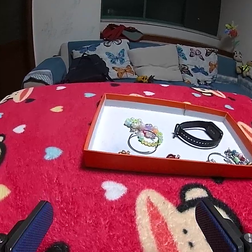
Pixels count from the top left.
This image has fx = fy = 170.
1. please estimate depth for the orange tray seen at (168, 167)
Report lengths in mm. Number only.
222
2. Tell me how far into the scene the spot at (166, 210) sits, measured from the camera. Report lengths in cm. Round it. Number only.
18
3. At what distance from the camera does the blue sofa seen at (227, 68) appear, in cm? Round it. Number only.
203
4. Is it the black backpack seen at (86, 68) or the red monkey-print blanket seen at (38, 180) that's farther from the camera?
black backpack
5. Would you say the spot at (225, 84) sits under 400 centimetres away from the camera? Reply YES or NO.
YES
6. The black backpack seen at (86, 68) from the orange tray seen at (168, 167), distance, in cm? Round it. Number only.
140
